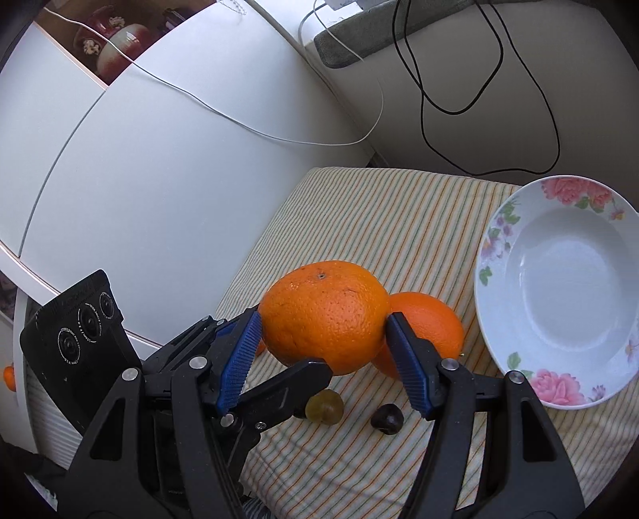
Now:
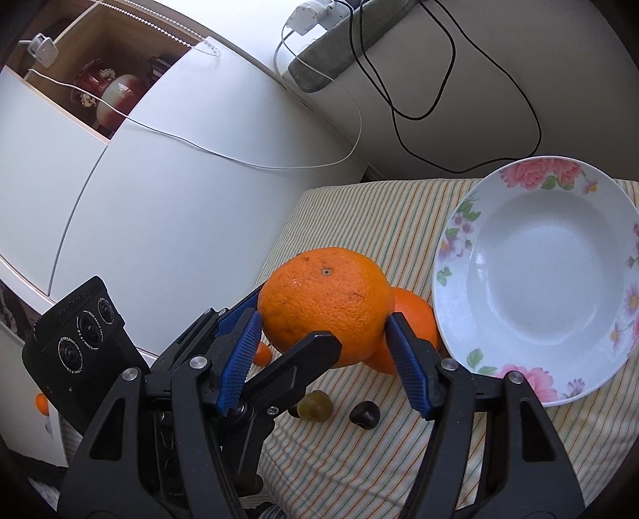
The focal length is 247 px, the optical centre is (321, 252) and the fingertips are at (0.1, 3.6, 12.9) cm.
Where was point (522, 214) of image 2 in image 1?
[557, 227]
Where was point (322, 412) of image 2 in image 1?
[335, 414]
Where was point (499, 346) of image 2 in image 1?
[532, 351]
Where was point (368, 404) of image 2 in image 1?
[390, 407]
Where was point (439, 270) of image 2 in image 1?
[481, 268]
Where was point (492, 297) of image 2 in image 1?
[527, 303]
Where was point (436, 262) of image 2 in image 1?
[478, 259]
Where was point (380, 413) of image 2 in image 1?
[403, 417]
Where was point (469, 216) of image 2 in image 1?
[509, 219]
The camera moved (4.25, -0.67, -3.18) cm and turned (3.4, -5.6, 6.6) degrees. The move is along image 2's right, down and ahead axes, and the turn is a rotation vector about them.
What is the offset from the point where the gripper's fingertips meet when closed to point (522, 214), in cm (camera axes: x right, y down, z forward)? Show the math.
In image 1: (557, 227)
Lens distortion: too large to triangulate
Depth ~ 14.4 cm
Right of the camera ~ 16.0 cm
Down from the camera ~ -3.0 cm
From the fingertips = (right, down, depth) - fingertips = (16.0, -3.0, 14.4) - (0.1, 3.6, 12.9) = (15.9, -6.6, 1.5) cm
Between the fingers? no
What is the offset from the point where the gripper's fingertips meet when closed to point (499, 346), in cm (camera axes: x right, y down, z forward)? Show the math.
In image 1: (532, 351)
Lens distortion: too large to triangulate
Depth ~ 12.1 cm
Right of the camera ~ 11.7 cm
Down from the camera ~ 6.1 cm
From the fingertips = (right, down, depth) - fingertips = (11.7, 6.1, 12.1) - (0.1, 3.6, 12.9) = (11.6, 2.5, -0.8) cm
Between the fingers? no
